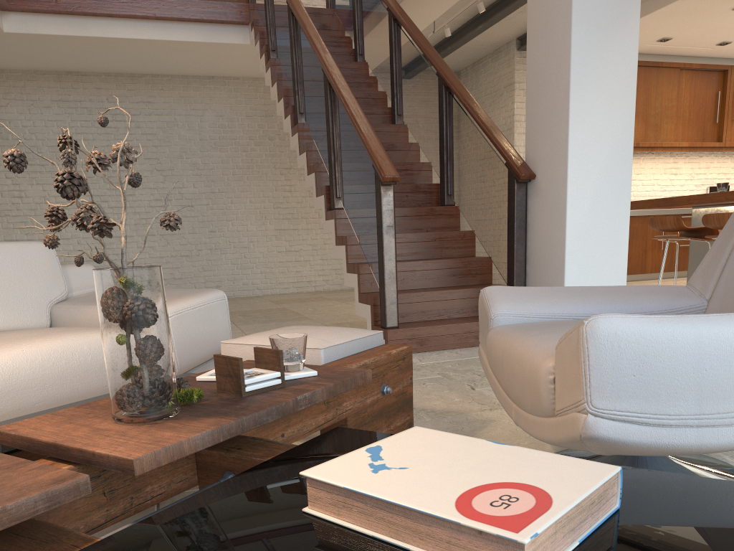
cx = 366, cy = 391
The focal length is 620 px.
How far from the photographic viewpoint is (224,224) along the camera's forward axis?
8573mm

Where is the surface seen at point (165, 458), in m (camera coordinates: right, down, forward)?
(-0.32, 0.11, 1.00)

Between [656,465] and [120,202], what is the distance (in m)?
8.03

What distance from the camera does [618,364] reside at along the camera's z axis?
1.17 metres

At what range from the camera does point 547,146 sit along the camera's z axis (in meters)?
3.69

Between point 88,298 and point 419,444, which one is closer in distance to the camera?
point 419,444

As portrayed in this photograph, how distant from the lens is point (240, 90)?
326 inches

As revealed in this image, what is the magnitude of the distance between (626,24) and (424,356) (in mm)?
2148

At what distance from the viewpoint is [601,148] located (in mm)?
3585

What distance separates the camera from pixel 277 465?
101cm

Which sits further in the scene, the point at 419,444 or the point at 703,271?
the point at 703,271

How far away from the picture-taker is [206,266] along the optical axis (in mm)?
8614

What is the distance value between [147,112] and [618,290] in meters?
7.72

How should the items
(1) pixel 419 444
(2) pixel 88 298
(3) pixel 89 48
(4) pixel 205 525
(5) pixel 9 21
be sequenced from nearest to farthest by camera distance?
(4) pixel 205 525
(1) pixel 419 444
(2) pixel 88 298
(5) pixel 9 21
(3) pixel 89 48

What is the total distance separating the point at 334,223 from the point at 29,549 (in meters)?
4.03

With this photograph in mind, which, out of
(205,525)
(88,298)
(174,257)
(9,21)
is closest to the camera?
(205,525)

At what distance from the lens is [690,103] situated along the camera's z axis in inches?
326

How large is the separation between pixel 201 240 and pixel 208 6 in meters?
2.84

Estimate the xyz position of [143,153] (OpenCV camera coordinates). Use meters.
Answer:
(-2.89, -3.09, 8.08)

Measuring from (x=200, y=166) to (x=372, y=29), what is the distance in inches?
130

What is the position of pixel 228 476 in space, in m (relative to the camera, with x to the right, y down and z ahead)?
(-0.27, 0.16, 1.20)

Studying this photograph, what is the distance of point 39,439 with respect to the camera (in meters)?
1.07

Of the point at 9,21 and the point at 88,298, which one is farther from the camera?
the point at 9,21
